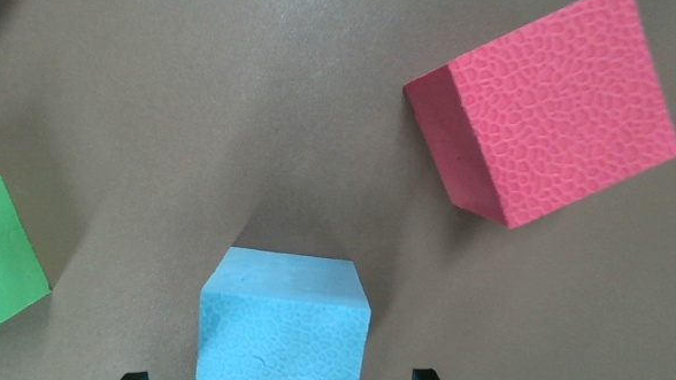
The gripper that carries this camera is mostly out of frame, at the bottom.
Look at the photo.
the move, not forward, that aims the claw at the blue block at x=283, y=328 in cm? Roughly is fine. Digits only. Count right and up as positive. 0, 2
